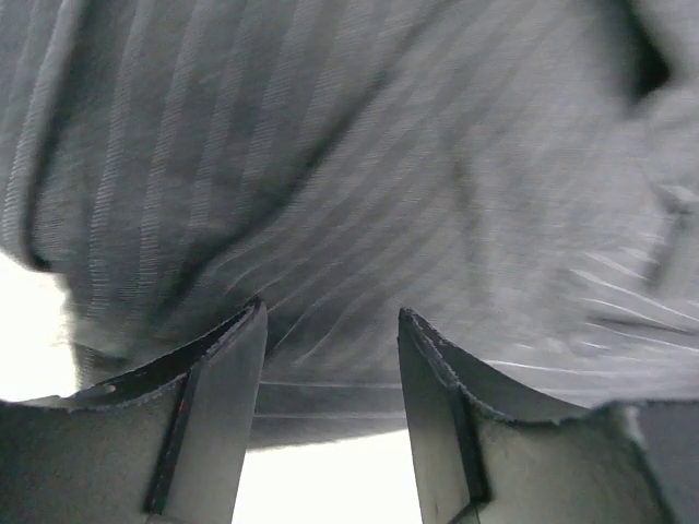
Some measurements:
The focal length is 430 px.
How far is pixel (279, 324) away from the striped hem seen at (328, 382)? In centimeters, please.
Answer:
approximately 3.9 centimeters
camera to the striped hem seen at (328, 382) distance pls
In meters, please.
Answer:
approximately 0.175 meters
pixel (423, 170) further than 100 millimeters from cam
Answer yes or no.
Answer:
yes
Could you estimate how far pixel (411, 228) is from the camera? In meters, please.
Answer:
approximately 0.155 meters
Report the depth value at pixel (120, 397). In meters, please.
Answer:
approximately 0.069 meters
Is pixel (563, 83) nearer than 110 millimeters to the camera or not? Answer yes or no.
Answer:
no
